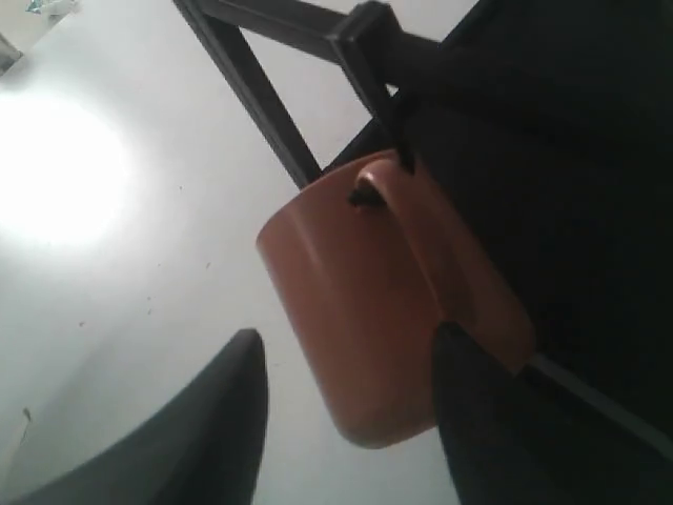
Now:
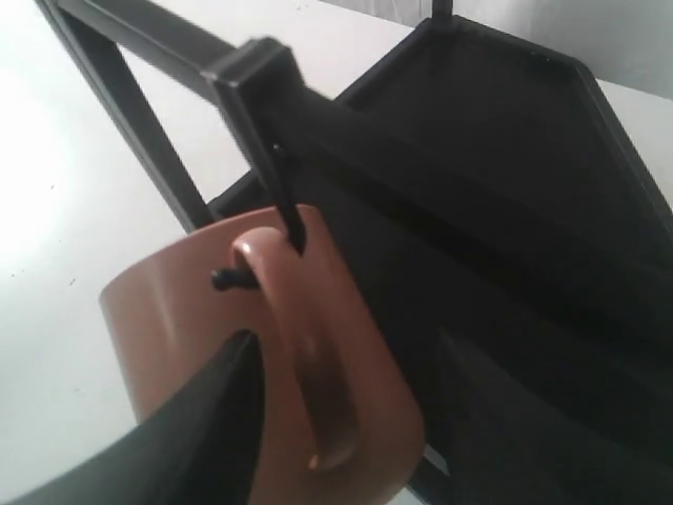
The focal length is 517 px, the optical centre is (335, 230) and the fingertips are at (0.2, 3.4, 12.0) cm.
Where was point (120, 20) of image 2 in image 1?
[253, 11]
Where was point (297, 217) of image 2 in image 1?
[407, 146]
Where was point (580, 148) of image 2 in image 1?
out of view
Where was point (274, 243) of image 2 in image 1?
[391, 168]
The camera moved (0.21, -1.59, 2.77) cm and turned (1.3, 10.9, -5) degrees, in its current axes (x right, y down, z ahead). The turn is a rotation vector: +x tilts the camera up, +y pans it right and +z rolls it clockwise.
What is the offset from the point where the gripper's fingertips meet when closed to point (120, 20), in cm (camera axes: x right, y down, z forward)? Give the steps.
Same point in image 1: (253, 11)
Lens distortion: small
Corrected for the turn = (253, 11) rotated by (-1.3, -10.9, 5) degrees = (169, 4)
Shift in x = 169 - 120 = 49 px
Pixels from centre = 169 - 335 = -166 px
Depth = (focal length * move right - pixels from centre * move ahead) / shift = (517 * 0.21 - (-166) * 2.77) / 49 = (108.57 - (-459.82)) / 49 = 568.39 / 49 = 11.6 cm
Right of the camera = (x - centre x) * depth / focal length = (120 - 335) * 11.6 / 517 = -4.8 cm
Down from the camera = (y - centre y) * depth / focal length = (20 - 230) * 11.6 / 517 = -4.7 cm
From the fingertips = (right, down, depth) - fingertips = (-4.8, -4.7, 11.6) - (0.2, 3.4, 12.0) = (-5.0, -8.1, -0.4) cm
Would the fingertips close on that exact spot? no
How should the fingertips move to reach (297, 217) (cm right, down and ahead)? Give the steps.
Same point in image 1: (407, 146)
Lens distortion: small
Corrected for the turn = (407, 146) rotated by (-1.3, -10.9, 5) degrees = (315, 161)
Shift in y = 161 - 217 = -56 px
Pixels from centre = 161 - 230 = -69 px
Depth = (focal length * move down - pixels from centre * move ahead) / shift = (517 * (-1.59) - (-69) * 2.77) / (-56) = (-822.03 - (-191.13)) / (-56) = -630.9 / (-56) = 11.3 cm
Right of the camera = (x - centre x) * depth / focal length = (297 - 335) * 11.3 / 517 = -0.8 cm
Down from the camera = (y - centre y) * depth / focal length = (217 - 230) * 11.3 / 517 = -0.3 cm
From the fingertips = (right, down, depth) - fingertips = (-0.8, -0.3, 11.3) - (0.2, 3.4, 12.0) = (-1.0, -3.7, -0.7) cm
Would the fingertips close on that exact spot? no
